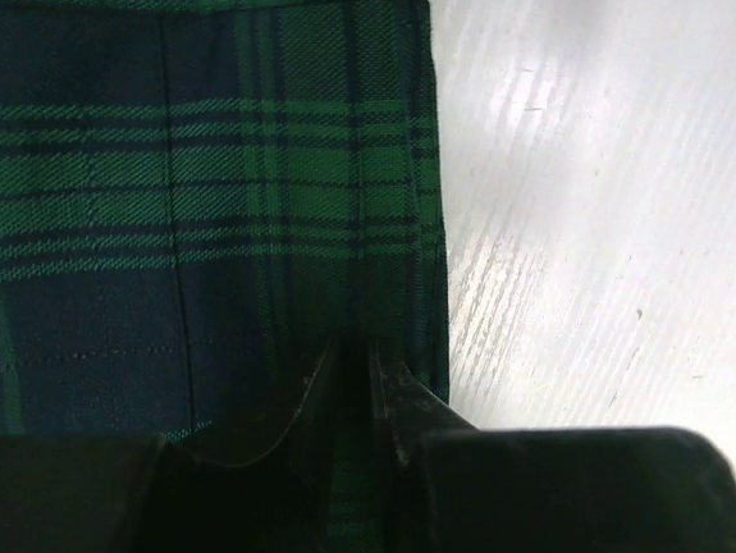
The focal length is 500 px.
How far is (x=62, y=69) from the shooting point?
120 millimetres

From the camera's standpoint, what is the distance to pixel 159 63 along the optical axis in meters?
0.124

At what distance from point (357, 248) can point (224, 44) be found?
0.198ft

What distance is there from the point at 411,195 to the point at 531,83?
4.4 cm

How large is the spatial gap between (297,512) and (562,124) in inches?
4.62

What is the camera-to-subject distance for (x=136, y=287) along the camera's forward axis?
0.426 feet

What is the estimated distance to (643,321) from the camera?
152 mm

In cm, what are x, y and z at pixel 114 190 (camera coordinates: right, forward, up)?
(-6.3, 12.6, 2.2)

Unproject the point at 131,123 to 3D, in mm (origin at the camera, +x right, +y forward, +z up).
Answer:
(-58, 124, 38)

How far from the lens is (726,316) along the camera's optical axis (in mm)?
152

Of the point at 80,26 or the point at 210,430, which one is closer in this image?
the point at 210,430

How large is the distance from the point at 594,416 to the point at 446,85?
114 mm

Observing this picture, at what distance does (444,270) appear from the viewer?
0.143 meters

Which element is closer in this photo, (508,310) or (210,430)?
(210,430)

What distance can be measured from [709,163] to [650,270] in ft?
0.110

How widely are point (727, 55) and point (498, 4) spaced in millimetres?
63

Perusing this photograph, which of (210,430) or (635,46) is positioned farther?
(635,46)

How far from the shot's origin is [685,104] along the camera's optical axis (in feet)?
0.443

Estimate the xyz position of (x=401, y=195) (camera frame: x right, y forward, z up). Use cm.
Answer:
(0.9, 13.3, 2.1)

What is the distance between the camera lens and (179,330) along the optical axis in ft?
0.435

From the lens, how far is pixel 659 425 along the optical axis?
16.8cm
